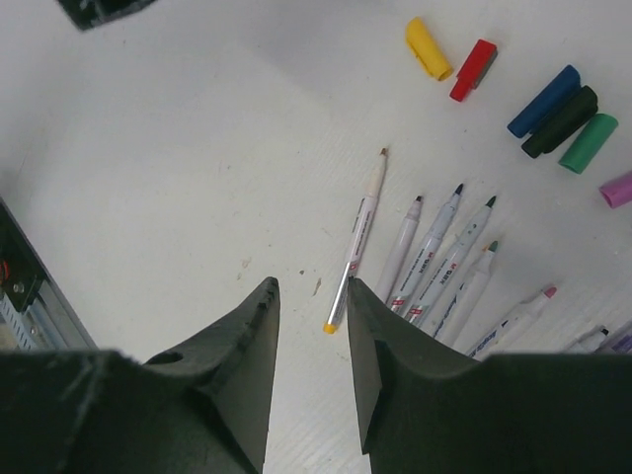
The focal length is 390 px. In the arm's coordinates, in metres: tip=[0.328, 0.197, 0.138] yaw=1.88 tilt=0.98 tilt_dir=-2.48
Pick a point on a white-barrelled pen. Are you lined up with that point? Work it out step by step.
White-barrelled pen: at (409, 280)
Going straight down, the gripper lands at: (398, 268)
Offset right in the image ~ 0.008 m
Offset up in the image ~ -0.008 m
Image right, in the arm's axes = (cos(yaw), sin(yaw)) = (cos(1.88), sin(1.88)) = (-0.304, 0.953)
Image up, in the arm's axes = (-sin(yaw), cos(yaw)) = (-0.953, -0.304)
Move = offset right * image right + offset up * image up = 0.008 * (-0.304, 0.953) + (-0.008) * (-0.953, -0.304) = (0.005, 0.010) m
Target = tip + move = (0.328, 0.197) + (0.005, 0.010) = (0.333, 0.207) m
Length of the move = sqrt(0.005**2 + 0.010**2) = 0.011 m
Lined up (within 0.02 m)? 0.011 < 0.02, so yes
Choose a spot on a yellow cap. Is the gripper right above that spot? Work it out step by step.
Yellow cap: at (427, 51)
Going straight down, the gripper lands at: (398, 268)
Offset right in the image ~ 0.021 m
Offset up in the image ~ 0.135 m
Image right, in the arm's axes = (cos(yaw), sin(yaw)) = (cos(1.88), sin(1.88)) = (-0.304, 0.953)
Image up, in the arm's axes = (-sin(yaw), cos(yaw)) = (-0.953, -0.304)
Move = offset right * image right + offset up * image up = 0.021 * (-0.304, 0.953) + 0.135 * (-0.953, -0.304) = (-0.135, -0.021) m
Target = tip + move = (0.328, 0.197) + (-0.135, -0.021) = (0.193, 0.176) m
Length of the move = sqrt((-0.135)**2 + (-0.021)**2) = 0.137 m
Lined up (within 0.02 m)? 0.137 >= 0.02, so no
